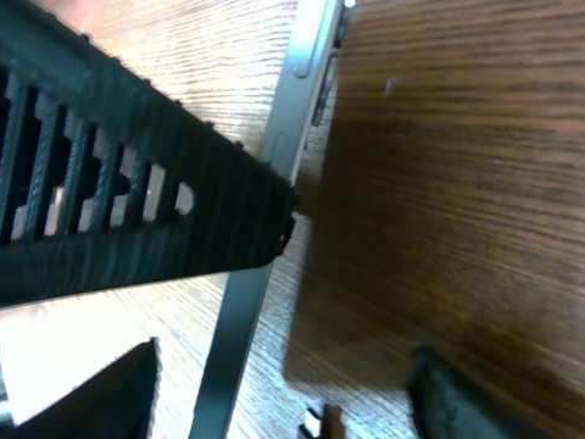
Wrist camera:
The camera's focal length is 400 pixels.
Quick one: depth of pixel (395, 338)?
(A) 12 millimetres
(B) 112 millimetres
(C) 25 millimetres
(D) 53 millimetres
B
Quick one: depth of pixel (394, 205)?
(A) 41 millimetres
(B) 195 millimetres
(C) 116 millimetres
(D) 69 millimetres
C
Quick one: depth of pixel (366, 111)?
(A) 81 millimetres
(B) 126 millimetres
B
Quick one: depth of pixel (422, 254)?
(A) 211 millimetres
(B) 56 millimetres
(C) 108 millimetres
C
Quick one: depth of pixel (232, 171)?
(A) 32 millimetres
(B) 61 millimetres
B
